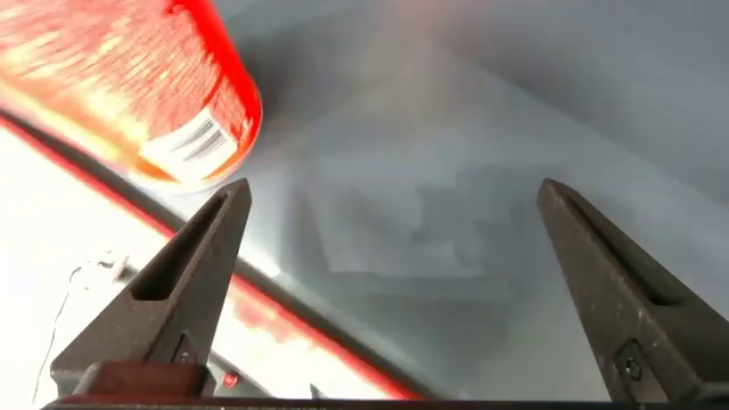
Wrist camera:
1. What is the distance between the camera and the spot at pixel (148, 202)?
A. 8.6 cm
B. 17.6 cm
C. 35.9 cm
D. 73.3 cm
B
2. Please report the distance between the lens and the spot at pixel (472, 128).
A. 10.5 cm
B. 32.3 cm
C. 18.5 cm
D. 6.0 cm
C
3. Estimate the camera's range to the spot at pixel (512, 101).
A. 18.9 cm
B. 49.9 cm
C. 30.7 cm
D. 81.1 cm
A
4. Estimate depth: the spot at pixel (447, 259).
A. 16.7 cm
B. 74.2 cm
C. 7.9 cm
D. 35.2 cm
A
